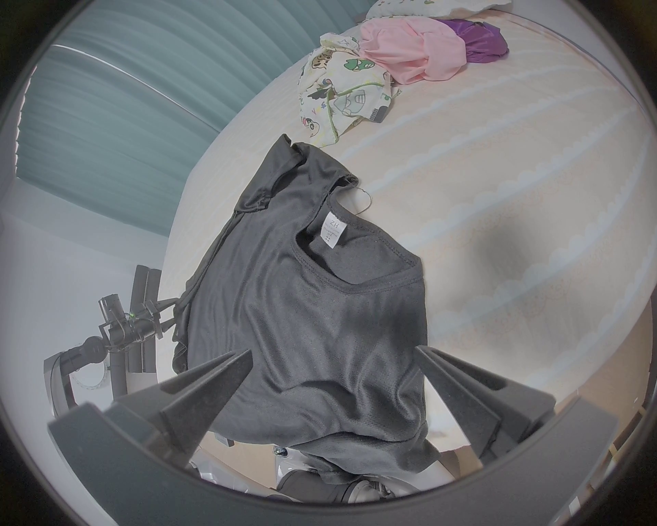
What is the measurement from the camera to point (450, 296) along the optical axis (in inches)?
4.91

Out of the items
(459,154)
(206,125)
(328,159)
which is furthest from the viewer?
(206,125)

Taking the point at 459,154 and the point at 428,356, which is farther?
the point at 459,154

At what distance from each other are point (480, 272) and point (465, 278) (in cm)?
1.4

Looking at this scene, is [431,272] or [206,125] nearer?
[431,272]

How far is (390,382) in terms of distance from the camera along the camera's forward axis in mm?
124

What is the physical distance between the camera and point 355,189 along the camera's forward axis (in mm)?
198

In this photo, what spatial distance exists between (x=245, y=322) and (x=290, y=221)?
0.16 meters

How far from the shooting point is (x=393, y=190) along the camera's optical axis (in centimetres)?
17.3

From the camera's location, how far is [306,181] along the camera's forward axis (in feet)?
0.80

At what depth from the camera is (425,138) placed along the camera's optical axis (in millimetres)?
165

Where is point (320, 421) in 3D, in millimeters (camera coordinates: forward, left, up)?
(142, 8, -159)

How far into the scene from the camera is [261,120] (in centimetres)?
47.5

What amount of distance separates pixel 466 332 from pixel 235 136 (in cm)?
88.7

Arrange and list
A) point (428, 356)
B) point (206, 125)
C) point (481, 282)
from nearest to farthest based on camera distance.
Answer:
point (428, 356)
point (481, 282)
point (206, 125)

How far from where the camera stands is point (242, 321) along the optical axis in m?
0.24

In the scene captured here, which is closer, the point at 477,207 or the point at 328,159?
the point at 477,207

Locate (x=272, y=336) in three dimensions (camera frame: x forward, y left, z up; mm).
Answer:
(200, 66, -88)

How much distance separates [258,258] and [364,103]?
10.69 inches

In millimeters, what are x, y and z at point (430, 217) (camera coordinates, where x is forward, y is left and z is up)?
(147, -94, 42)

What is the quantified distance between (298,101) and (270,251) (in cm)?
43.7

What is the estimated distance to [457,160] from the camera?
0.14 meters

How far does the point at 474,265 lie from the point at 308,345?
170 mm
